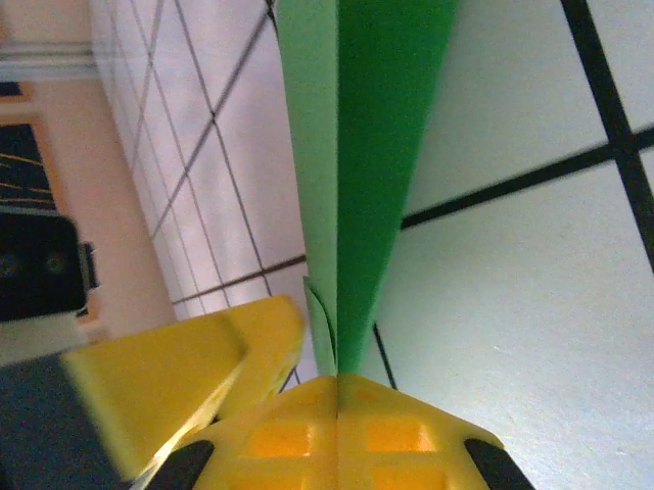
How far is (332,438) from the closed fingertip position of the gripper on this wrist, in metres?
0.030

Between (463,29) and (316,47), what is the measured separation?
52mm

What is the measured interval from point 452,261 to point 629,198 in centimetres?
4.8

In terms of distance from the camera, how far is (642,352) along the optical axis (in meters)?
0.081

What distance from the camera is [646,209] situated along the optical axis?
7.4cm

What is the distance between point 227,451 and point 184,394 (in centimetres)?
4.2

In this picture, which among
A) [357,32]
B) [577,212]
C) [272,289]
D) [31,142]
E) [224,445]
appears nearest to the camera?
[224,445]

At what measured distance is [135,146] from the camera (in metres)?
0.514

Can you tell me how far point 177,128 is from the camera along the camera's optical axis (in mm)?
325

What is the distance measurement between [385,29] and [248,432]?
102 millimetres

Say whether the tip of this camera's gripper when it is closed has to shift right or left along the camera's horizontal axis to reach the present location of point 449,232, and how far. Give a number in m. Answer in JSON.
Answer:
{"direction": "right", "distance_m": 0.033}

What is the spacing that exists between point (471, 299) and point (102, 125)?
70.5cm

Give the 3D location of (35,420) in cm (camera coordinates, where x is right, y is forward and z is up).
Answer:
(-7.1, 9.7, -4.2)

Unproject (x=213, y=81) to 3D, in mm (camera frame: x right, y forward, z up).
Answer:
(-66, 233, 98)

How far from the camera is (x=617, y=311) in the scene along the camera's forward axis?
0.082 metres

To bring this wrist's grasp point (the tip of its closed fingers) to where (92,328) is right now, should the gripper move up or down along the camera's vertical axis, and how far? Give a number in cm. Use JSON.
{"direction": "down", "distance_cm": 8.5}

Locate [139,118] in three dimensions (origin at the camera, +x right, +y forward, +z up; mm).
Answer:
(-206, 441, 144)

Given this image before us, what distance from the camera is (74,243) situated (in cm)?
17.2

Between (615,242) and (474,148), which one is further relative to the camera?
(474,148)

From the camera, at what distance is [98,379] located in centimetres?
9.4

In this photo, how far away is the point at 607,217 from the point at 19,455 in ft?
0.471

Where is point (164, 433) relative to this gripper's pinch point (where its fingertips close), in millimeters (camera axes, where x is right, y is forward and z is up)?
(-40, 0, -9)

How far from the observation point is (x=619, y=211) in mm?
77

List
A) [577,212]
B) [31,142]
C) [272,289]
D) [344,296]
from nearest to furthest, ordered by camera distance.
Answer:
[577,212] → [344,296] → [272,289] → [31,142]

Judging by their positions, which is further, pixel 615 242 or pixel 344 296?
pixel 344 296

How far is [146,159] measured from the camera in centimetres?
47.0

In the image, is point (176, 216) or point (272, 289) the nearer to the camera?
point (272, 289)
